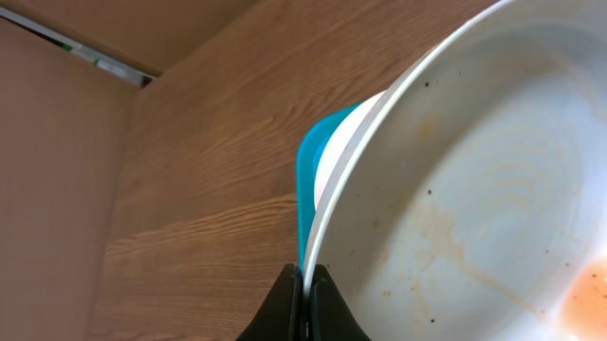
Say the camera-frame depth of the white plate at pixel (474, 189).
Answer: ~12.8 centimetres
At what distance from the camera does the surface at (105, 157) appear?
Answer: ~69.3 centimetres
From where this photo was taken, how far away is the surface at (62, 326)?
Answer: ~55.8 centimetres
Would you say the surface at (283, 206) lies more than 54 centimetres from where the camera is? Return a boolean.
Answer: false
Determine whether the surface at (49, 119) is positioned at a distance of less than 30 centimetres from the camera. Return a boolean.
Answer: false
